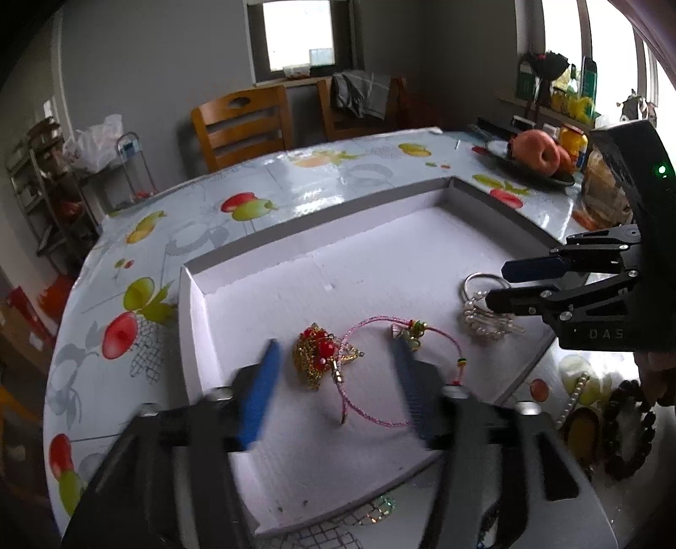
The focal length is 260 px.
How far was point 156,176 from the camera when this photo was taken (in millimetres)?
893

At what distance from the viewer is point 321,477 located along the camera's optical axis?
4.17 inches

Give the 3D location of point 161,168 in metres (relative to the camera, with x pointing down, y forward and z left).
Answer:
(-0.498, 0.889, 0.795)

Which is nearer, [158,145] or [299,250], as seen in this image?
[299,250]

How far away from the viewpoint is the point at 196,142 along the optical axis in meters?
0.92

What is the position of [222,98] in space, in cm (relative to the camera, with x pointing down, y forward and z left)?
(-74.8, 80.3, 48.1)

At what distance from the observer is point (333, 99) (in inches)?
35.82

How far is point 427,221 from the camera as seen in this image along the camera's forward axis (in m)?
0.26

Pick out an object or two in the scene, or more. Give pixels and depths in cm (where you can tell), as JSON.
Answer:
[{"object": "pearl strand", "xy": [572, 397]}, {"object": "pink cord bracelet", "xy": [363, 333]}, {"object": "shallow white box", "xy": [191, 320], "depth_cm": 15.4}, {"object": "pearl hair clip", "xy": [482, 323], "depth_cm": 16.1}, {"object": "dark bead bracelet", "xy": [629, 427]}, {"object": "silver bangle", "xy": [475, 278]}]

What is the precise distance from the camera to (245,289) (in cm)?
20.6

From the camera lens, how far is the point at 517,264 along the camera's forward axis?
170mm

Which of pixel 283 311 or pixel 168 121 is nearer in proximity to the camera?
pixel 283 311

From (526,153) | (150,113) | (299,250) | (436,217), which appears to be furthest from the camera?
(150,113)

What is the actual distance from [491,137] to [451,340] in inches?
24.73

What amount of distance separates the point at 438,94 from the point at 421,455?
1454mm

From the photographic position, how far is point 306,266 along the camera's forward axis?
0.724 feet

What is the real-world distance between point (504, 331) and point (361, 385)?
0.11 m
